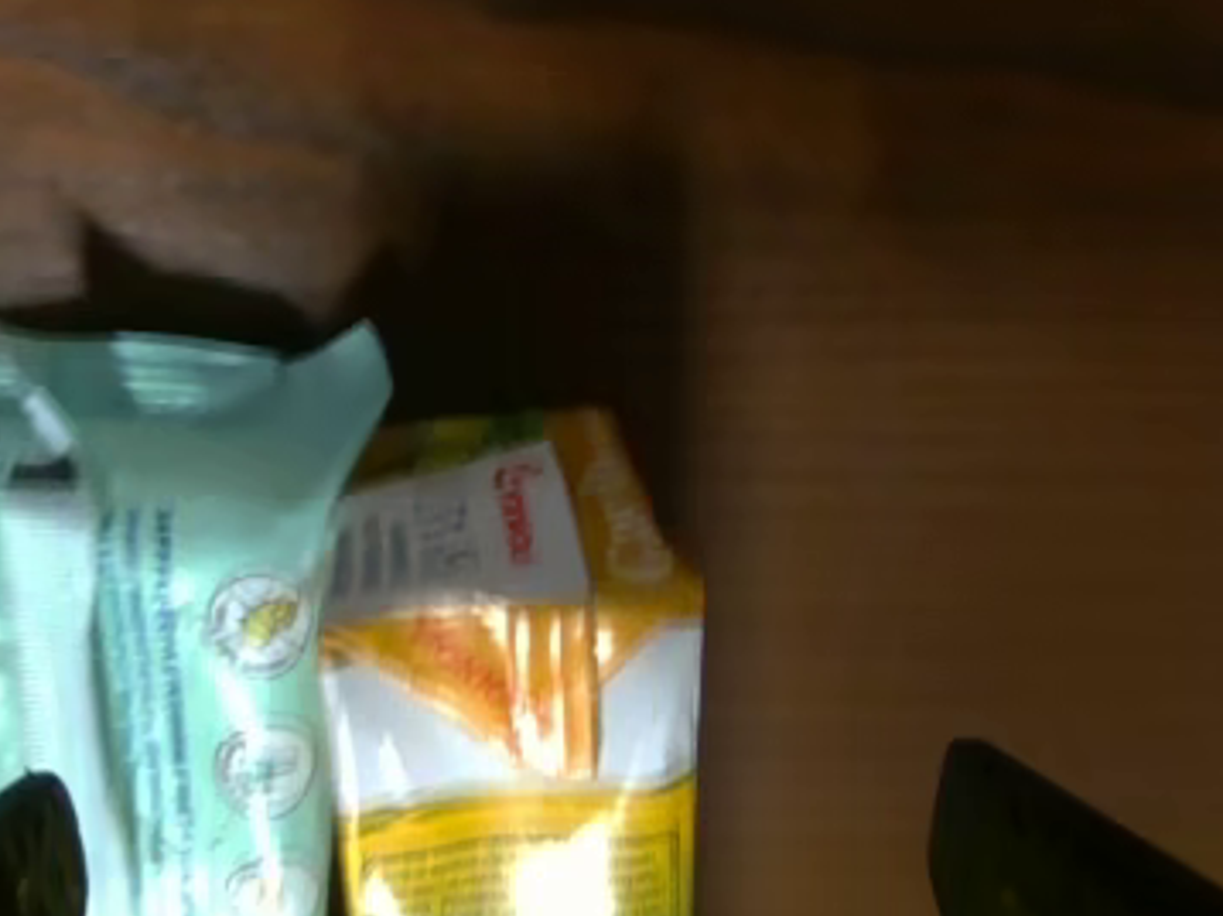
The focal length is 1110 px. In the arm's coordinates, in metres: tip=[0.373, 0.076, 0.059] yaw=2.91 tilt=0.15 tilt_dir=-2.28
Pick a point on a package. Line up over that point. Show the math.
Package: at (514, 596)
Spot straight below the gripper: (466, 757)
Error right in the image: about 0.004 m
Error up in the image: about 0.017 m
Image right, in the arm's axes = (cos(yaw), sin(yaw)) = (cos(2.91), sin(2.91)) = (-0.973, 0.230)
Image up, in the arm's axes = (-sin(yaw), cos(yaw)) = (-0.230, -0.973)
Move = error right * image right + error up * image up = 0.004 * (-0.973, 0.230) + 0.017 * (-0.230, -0.973) = (-0.008, -0.016) m
Goal = tip + move = (0.373, 0.076) + (-0.008, -0.016) = (0.365, 0.060) m
Distance to move = sqrt((-0.008)^2 + (-0.016)^2) = 0.018 m
Lined up before moving (within 0.02 m)? 0.018 < 0.02, so yes
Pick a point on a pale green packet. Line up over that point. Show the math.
Pale green packet: at (220, 435)
Spot straight below the gripper: (466, 757)
Error right in the image: about -0.028 m
Error up in the image: about 0.024 m
Image right, in the arm's axes = (cos(yaw), sin(yaw)) = (cos(2.91), sin(2.91)) = (-0.973, 0.230)
Image up, in the arm's axes = (-sin(yaw), cos(yaw)) = (-0.230, -0.973)
Move = error right * image right + error up * image up = -0.028 * (-0.973, 0.230) + 0.024 * (-0.230, -0.973) = (0.022, -0.030) m
Goal = tip + move = (0.373, 0.076) + (0.022, -0.030) = (0.395, 0.046) m
Distance to move = sqrt(0.022^2 + (-0.030)^2) = 0.037 m
Lined up before moving (within 0.02 m)? 0.037 >= 0.02, so no
